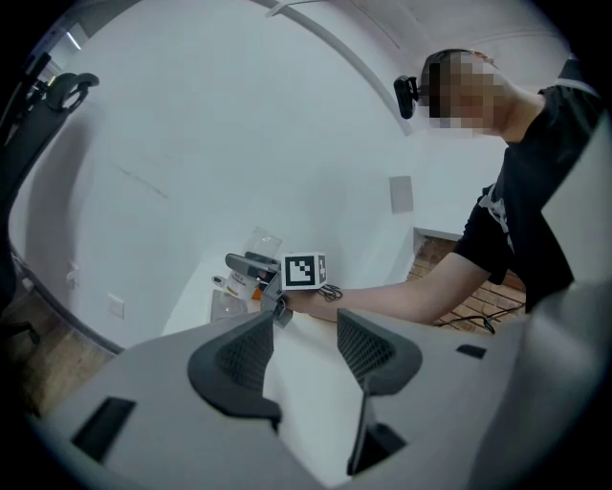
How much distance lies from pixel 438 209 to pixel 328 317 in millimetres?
873

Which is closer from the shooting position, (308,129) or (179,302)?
(179,302)

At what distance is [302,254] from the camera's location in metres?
0.251

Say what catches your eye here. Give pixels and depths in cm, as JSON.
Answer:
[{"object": "cup", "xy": [259, 247], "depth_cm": 28.3}]

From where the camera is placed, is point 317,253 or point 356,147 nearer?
point 317,253

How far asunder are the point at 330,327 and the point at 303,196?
0.524 m

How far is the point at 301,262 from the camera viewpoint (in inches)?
9.81

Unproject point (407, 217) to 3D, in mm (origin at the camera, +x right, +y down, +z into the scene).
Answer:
(591, -154, 729)

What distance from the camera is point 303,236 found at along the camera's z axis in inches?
23.42

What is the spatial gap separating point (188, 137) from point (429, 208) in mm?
1190

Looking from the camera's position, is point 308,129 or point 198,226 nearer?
point 198,226

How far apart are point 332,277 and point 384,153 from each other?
2.541 feet

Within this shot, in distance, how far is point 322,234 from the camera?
632 mm

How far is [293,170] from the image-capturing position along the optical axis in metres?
0.520

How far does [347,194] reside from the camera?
0.647m

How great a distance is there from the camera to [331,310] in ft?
0.856

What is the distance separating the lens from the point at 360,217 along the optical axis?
70.7cm

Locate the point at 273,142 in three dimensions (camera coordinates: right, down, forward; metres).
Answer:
(-0.119, -0.382, 0.466)
